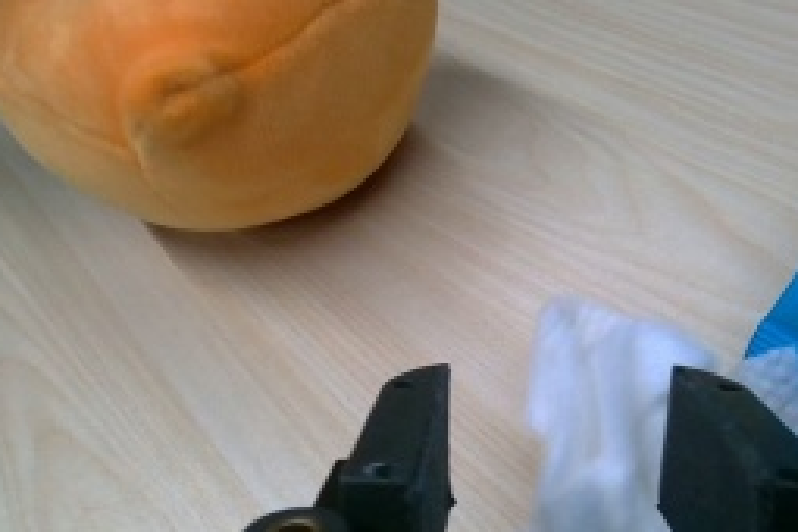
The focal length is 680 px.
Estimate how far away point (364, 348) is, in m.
0.191
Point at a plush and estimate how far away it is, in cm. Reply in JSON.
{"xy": [211, 107], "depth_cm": 17.0}
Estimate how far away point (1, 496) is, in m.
0.188
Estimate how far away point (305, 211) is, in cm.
21.4
